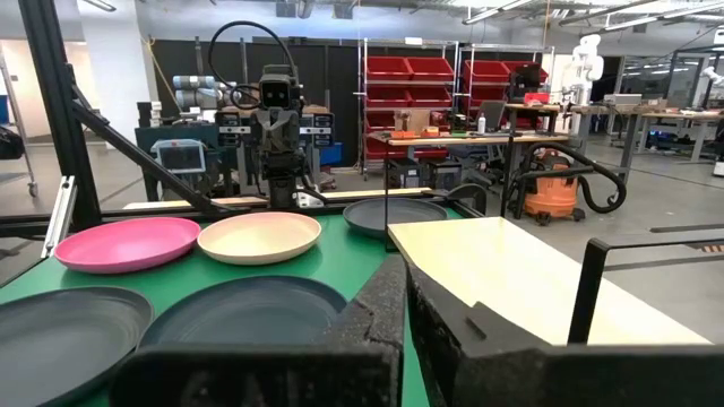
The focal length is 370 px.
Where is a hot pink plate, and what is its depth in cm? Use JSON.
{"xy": [127, 247], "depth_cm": 57.2}
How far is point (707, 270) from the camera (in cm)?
221.0
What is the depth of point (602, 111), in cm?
310.7
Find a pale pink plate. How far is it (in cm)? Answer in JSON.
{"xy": [263, 237], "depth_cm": 60.7}
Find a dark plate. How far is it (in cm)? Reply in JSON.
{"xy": [71, 329], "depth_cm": 36.4}
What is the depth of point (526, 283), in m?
0.391
